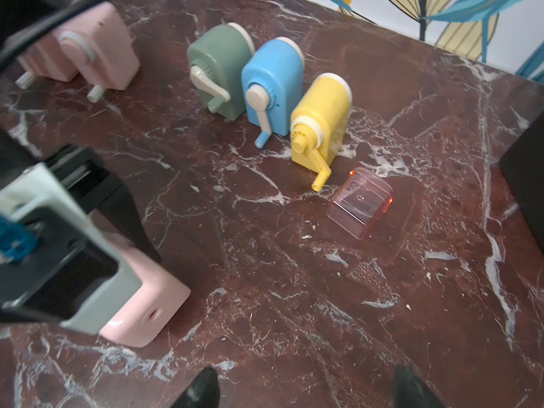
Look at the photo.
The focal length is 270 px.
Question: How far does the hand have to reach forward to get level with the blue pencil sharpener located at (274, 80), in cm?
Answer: 26.1 cm ahead.

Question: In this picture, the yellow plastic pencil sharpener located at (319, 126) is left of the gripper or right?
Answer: Right!

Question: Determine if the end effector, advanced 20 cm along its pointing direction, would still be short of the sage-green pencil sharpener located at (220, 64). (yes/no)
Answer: yes

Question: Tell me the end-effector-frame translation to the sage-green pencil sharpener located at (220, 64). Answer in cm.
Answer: The hand-frame displacement from the fingertips to the sage-green pencil sharpener located at (220, 64) is 9.6 cm left, 10.3 cm up and 27.9 cm forward.

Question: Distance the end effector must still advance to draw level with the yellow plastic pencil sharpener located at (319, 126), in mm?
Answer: 216 mm more.

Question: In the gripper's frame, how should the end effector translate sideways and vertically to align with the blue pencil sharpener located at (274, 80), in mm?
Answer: The in-plane displacement from the gripper axis to the blue pencil sharpener located at (274, 80) amounts to 35 mm left and 88 mm up.

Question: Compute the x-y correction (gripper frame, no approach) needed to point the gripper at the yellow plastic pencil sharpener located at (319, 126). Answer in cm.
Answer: Move the gripper 1.3 cm right and 5.0 cm up.

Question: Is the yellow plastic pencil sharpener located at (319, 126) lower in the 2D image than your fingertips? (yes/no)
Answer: No.

